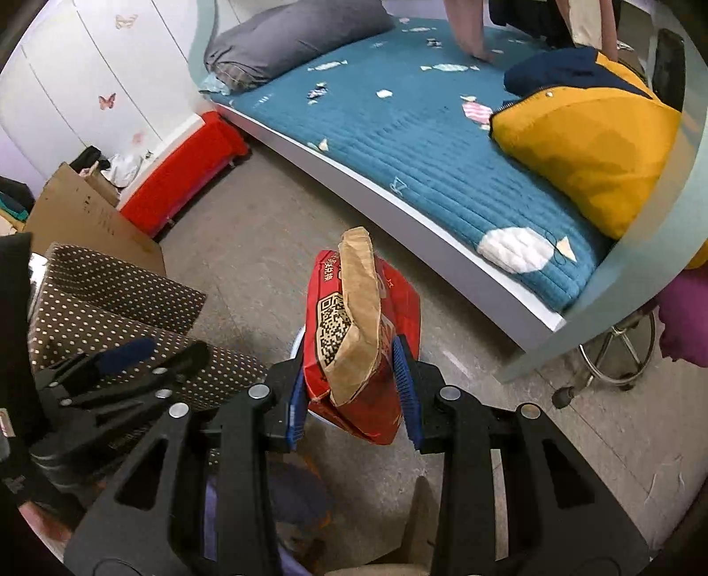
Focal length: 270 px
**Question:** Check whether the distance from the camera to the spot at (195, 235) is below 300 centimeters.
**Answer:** Yep.

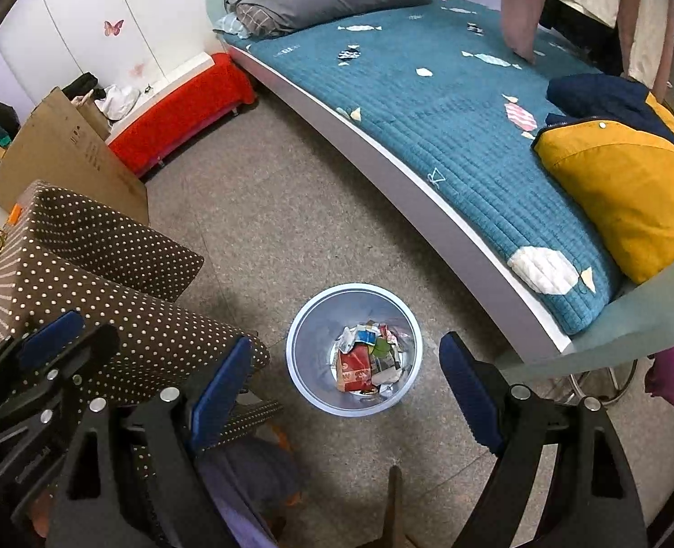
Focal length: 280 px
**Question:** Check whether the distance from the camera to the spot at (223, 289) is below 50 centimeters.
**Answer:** Nope.

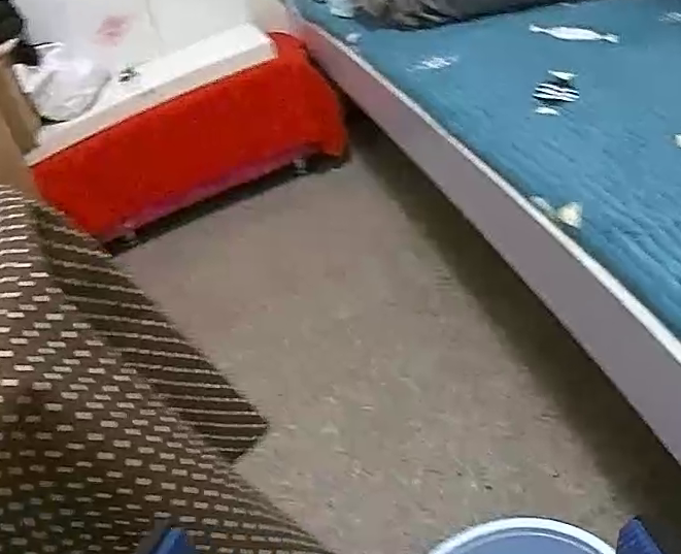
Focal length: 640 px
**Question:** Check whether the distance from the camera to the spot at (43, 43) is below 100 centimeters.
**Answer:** Nope.

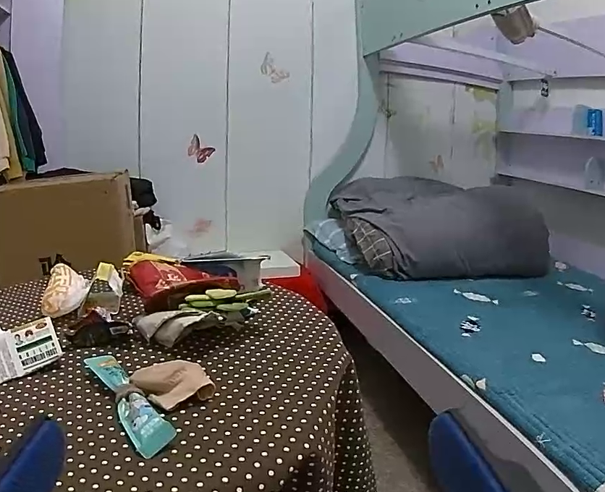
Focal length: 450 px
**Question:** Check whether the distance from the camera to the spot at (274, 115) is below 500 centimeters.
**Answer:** Yep.

